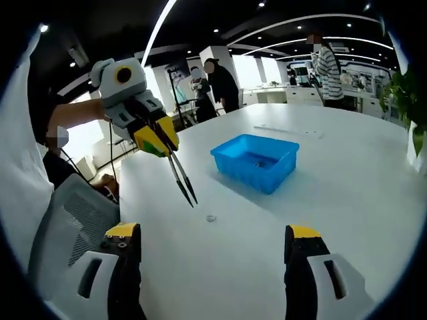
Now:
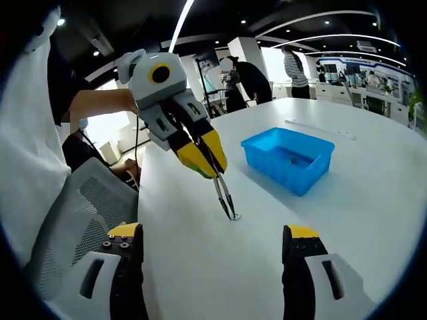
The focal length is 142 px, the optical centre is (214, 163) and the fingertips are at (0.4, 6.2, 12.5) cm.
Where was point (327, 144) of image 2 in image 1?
[291, 145]
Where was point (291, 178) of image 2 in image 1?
[258, 180]
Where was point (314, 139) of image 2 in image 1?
[279, 141]
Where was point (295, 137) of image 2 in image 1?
[262, 142]
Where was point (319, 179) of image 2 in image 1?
[286, 178]
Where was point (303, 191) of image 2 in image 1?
[271, 191]
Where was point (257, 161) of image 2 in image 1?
[226, 167]
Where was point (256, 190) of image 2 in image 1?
[228, 193]
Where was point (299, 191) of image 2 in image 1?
[267, 191]
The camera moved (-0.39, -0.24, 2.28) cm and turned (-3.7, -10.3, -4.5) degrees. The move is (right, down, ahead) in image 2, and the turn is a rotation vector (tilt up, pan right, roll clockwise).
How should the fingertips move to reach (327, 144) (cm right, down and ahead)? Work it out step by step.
Match in image 1: (291, 145)
Lens distortion: too large to triangulate
Depth: about 20.4 cm
Right of the camera: about 21.6 cm
Down from the camera: about -3.6 cm
From the fingertips = (right, down, depth) - fingertips = (21.6, -3.6, 20.4) - (0.4, 6.2, 12.5) = (21.2, -9.8, 7.9) cm
Between the fingers? no
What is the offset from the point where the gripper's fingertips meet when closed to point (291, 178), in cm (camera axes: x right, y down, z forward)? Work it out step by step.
Match in image 1: (258, 180)
Lens distortion: too large to triangulate
Depth: about 19.5 cm
Right of the camera: about 11.9 cm
Down from the camera: about 2.3 cm
From the fingertips = (right, down, depth) - fingertips = (11.9, 2.3, 19.5) - (0.4, 6.2, 12.5) = (11.5, -3.9, 7.0) cm
Between the fingers? no
